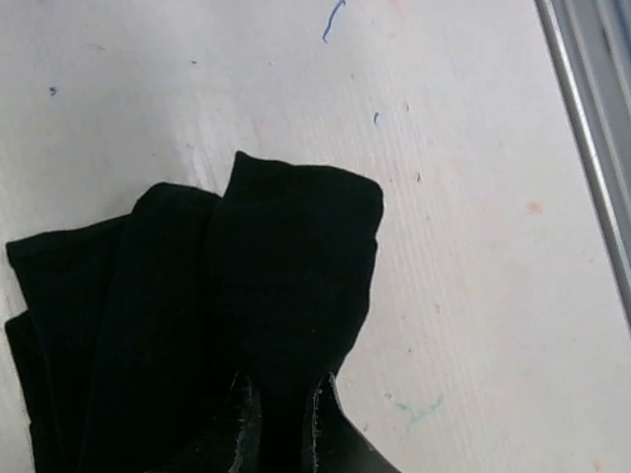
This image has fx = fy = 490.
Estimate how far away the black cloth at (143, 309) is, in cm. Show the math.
Actual span ≈ 9.6 cm
Opposite edges: (16, 274), (340, 365)
Apparent span = √((340 − 16)² + (365 − 274)²) = 337 px
Distance from the camera = focal length × actual span ÷ apparent span = 490 × 9.6 ÷ 337 = 14.0 cm
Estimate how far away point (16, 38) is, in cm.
14.7
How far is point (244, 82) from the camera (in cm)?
17.9
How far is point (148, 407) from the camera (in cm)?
13.5
